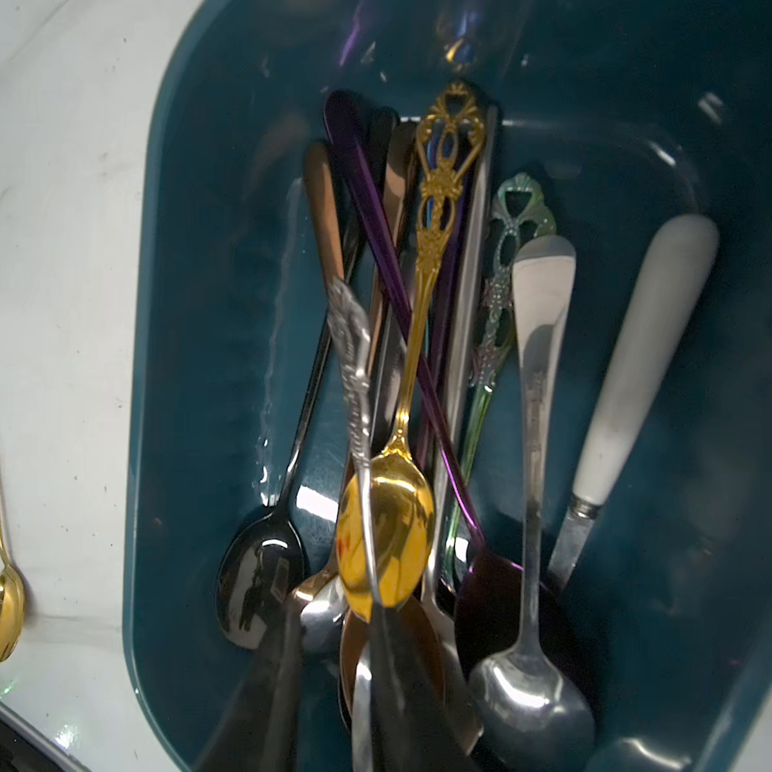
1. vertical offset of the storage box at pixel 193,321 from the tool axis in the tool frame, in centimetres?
4.2 cm up
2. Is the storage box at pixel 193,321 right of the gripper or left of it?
left
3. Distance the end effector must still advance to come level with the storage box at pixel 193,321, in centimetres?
7.5 cm
